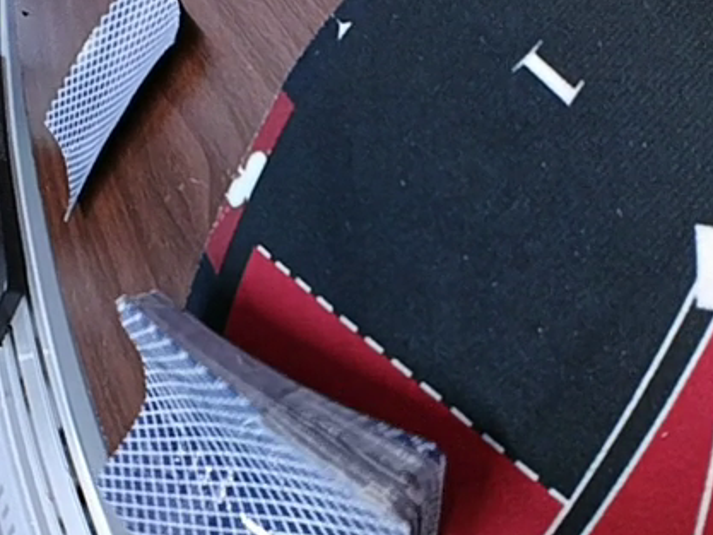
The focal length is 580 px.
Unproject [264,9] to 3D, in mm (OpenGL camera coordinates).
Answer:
(-25, 71, -147)

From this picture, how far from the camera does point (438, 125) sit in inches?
4.22

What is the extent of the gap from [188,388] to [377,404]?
0.042 meters

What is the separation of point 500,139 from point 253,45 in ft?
0.267

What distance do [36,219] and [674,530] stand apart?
0.878 ft

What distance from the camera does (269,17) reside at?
0.478 feet

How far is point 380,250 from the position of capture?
11.3cm

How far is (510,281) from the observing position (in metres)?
0.095

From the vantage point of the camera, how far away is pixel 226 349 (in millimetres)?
121

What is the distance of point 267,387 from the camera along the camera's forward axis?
0.110 m

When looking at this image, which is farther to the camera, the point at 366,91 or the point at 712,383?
the point at 366,91

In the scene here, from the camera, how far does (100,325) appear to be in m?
0.188

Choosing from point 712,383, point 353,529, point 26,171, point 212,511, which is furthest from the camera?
point 26,171

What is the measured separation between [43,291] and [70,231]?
0.119 feet

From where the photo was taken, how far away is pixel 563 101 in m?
0.092

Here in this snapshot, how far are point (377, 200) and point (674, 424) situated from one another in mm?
69

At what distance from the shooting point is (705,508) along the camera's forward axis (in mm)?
71

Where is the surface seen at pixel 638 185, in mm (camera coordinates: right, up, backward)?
(44, 13, -83)

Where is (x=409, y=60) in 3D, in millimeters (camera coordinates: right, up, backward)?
(10, 42, -113)

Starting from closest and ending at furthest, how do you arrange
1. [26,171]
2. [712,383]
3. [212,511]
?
1. [712,383]
2. [212,511]
3. [26,171]

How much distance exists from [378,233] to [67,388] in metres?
0.157

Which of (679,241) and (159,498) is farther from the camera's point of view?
(159,498)

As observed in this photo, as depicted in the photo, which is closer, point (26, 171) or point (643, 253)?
point (643, 253)
